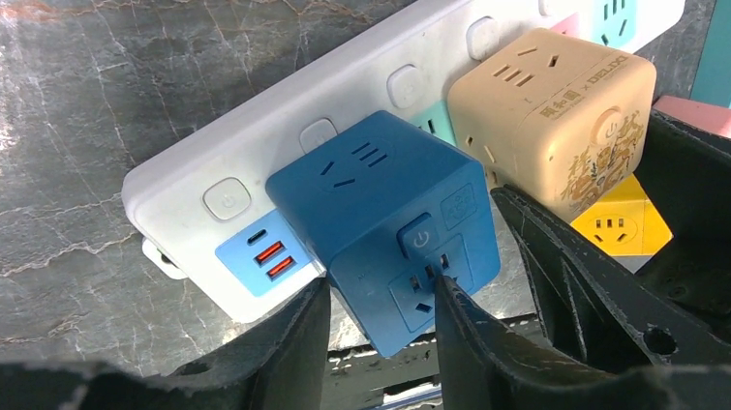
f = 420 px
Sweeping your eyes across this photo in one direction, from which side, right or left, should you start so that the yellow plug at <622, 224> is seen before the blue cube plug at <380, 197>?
right
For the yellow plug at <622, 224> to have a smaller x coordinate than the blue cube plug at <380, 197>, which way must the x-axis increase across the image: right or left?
left
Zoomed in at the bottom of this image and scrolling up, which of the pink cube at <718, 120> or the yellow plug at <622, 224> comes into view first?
the yellow plug
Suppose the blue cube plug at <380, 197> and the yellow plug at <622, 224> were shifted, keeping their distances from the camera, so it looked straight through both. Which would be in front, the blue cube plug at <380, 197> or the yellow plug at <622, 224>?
the blue cube plug
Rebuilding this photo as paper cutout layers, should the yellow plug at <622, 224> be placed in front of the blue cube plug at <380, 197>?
no
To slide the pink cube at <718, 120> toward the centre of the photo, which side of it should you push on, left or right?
right
